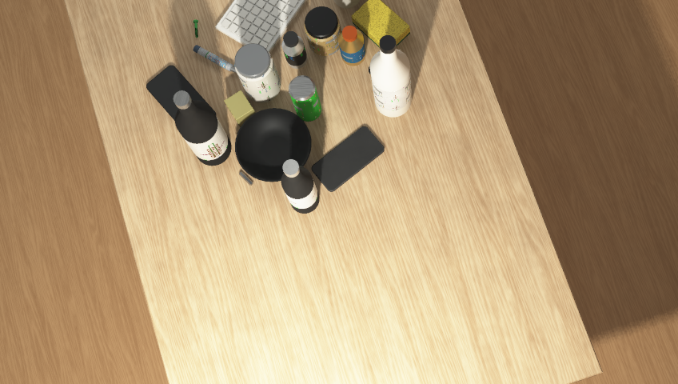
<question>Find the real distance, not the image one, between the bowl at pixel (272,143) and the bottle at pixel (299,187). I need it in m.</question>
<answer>0.22</answer>
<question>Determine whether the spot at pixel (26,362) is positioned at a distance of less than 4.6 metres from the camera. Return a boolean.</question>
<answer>true</answer>
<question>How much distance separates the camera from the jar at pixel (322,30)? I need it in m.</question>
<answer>2.22</answer>
